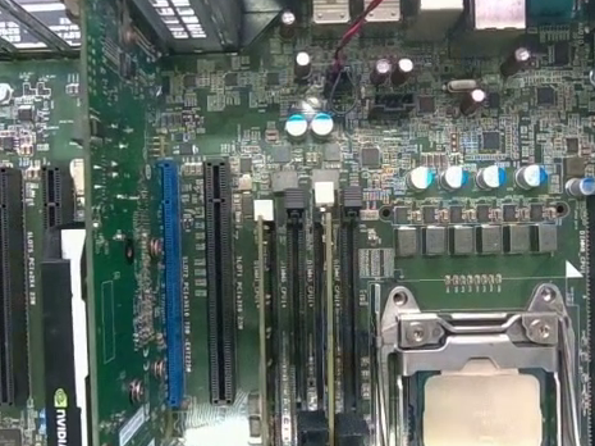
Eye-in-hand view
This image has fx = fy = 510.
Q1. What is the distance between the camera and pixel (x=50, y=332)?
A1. Approx. 12.5 cm.

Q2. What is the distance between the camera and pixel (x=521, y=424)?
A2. Approx. 18.4 cm.

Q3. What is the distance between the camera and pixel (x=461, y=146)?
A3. Approx. 19.3 cm.

